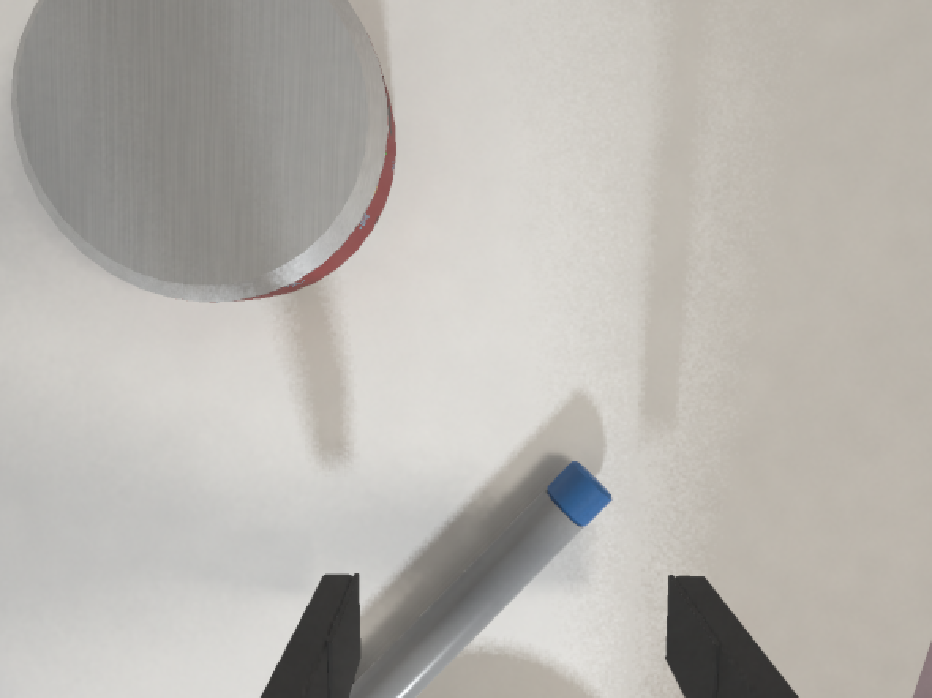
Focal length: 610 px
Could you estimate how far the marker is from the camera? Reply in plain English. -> I'd estimate 6.8 in.
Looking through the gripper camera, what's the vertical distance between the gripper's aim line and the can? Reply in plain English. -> I'd say 4.7 in up.
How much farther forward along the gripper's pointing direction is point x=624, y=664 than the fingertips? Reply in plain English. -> Around 1.3 in forward.
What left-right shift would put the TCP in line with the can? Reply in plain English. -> 2.8 in to the left or so.
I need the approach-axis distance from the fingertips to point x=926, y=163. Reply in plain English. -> 1.5 in ahead.
